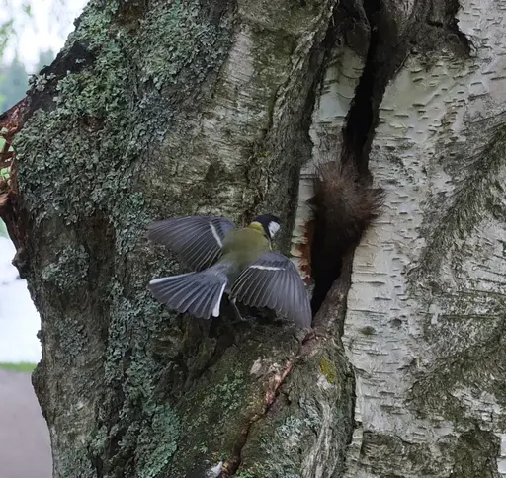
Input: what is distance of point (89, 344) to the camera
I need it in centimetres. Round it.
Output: about 98 centimetres
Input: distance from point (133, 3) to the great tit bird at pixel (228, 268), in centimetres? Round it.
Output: about 27 centimetres
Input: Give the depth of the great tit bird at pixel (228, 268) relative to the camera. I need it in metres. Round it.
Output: about 0.95 metres
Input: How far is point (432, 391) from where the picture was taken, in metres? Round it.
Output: about 0.98 metres
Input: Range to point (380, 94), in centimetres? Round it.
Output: about 101 centimetres
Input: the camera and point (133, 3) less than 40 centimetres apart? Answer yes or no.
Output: no
